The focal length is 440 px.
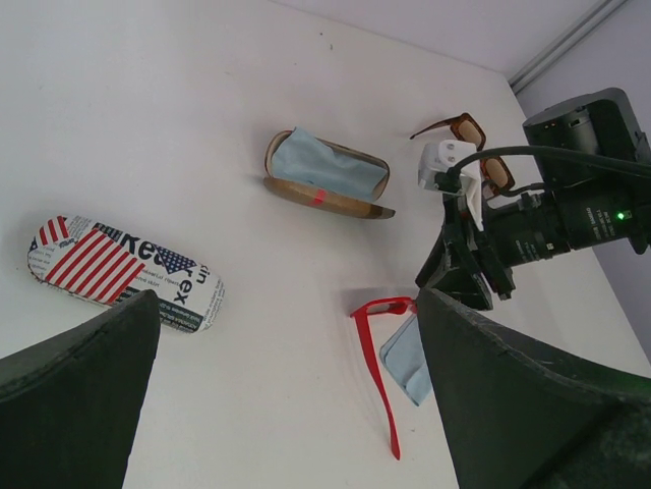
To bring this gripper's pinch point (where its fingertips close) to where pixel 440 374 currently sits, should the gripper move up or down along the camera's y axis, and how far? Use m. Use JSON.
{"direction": "down", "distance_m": 0.019}

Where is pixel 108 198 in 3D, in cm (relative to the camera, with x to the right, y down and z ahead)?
(-20.4, -4.4, 39.8)

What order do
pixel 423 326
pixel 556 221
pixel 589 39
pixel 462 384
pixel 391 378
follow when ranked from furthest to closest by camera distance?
1. pixel 589 39
2. pixel 391 378
3. pixel 556 221
4. pixel 423 326
5. pixel 462 384

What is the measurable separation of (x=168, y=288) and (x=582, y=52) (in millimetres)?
924

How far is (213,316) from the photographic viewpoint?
373mm

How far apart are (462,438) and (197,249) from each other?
350mm

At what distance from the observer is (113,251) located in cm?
34.2

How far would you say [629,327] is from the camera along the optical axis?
756mm

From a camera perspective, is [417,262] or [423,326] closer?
[423,326]

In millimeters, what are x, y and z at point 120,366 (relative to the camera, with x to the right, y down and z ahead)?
(-54, 32, 110)

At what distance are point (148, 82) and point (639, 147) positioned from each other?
18.52 inches

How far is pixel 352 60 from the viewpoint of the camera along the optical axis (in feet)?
2.306

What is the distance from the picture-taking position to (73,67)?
1.445 ft

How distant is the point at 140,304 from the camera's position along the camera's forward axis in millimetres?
126

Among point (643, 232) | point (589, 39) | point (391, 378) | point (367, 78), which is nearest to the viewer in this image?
point (643, 232)

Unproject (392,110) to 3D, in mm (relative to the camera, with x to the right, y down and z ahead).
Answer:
(103, -209, 695)

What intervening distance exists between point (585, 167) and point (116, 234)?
1.234ft

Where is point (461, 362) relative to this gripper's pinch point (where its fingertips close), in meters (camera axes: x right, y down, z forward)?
(0.047, 0.011, -0.034)

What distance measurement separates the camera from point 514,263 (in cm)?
40.6

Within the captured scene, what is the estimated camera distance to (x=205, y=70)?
0.533 m

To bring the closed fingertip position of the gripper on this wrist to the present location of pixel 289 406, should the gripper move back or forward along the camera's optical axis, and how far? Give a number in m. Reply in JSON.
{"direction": "forward", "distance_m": 0.250}

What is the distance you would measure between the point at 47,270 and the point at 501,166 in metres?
0.635

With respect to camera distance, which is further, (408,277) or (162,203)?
(408,277)

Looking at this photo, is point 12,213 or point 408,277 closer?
point 12,213

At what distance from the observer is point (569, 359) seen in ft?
0.295

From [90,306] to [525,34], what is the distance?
90.2cm

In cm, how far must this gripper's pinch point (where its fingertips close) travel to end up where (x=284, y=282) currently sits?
30.9
